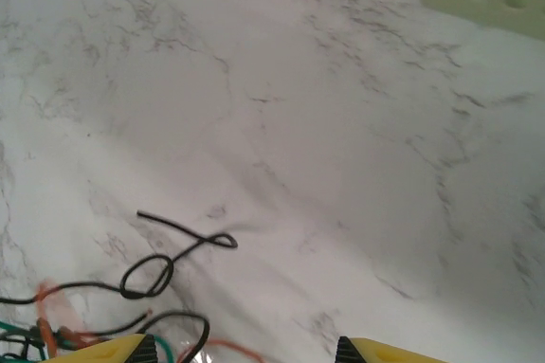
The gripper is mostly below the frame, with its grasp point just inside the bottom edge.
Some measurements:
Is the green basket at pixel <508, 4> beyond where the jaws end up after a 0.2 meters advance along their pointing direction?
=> no
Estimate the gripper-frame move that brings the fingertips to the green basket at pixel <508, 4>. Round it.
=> right 0.11 meters, up 0.08 meters and forward 0.10 meters
